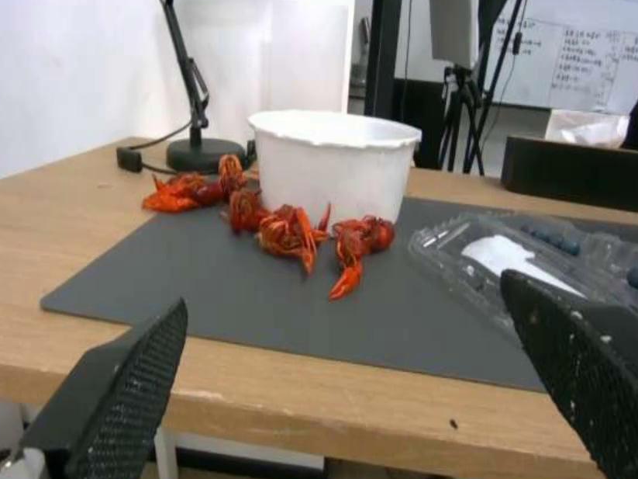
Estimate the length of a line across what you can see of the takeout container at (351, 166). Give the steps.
Physical size ≈ 18.0 cm
Endpoints: (260, 166), (409, 166)
Apparent size = 409 − 260 = 149 px
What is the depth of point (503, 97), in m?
2.442
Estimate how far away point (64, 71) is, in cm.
85.0
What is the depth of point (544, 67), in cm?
236.5
